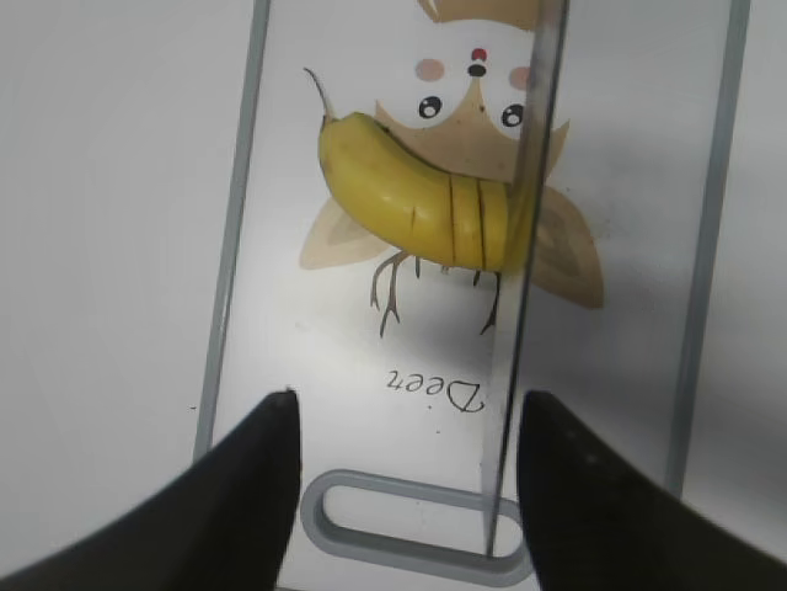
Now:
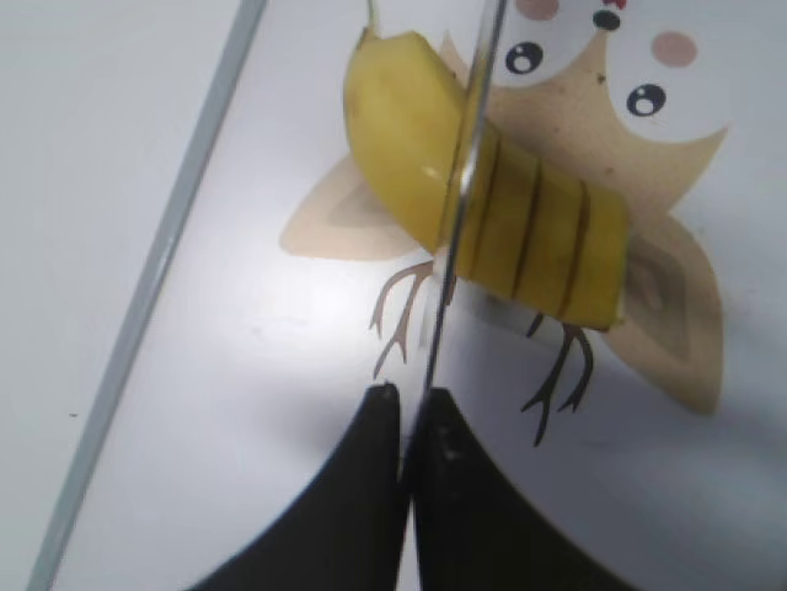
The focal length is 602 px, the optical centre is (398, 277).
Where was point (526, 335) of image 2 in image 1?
[473, 285]
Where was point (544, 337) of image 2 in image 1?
[482, 284]
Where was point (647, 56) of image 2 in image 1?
[507, 87]
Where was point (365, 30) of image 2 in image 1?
[324, 117]
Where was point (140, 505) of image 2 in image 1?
hidden
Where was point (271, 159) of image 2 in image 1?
[280, 210]
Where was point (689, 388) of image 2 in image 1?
[585, 294]
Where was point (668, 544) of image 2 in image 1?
[596, 398]
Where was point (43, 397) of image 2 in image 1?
[166, 402]
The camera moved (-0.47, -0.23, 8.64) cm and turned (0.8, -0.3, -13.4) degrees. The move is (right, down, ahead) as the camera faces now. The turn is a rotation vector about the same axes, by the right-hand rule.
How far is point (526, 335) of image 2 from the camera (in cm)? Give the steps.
In image 1: (473, 285)
Lens distortion: small
Without the rotation = (473, 285) rotated by (-0.8, 0.3, 13.4) degrees = (471, 311)
Disparity in x = 471 − 526 = -55 px
Pixels from centre = 471 − 398 = 73 px
Depth = (focal length × move right − pixels from centre × move ahead) ÷ disparity = (602 × (-0.47) − 73 × 8.64) ÷ (-55) = (-282.94 − 630.72) ÷ (-55) = -913.66 ÷ (-55) = 16.6 cm
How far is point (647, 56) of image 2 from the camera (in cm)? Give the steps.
In image 1: (507, 87)
Lens distortion: small
Without the rotation = (507, 87) rotated by (-0.8, 0.3, 13.4) degrees = (550, 127)
Disparity in x = 550 − 647 = -97 px
Pixels from centre = 550 − 398 = 152 px
Depth = (focal length × move right − pixels from centre × move ahead) ÷ disparity = (602 × (-0.47) − 152 × 8.64) ÷ (-97) = (-282.94 − 1313.28) ÷ (-97) = -1596.22 ÷ (-97) = 16.5 cm
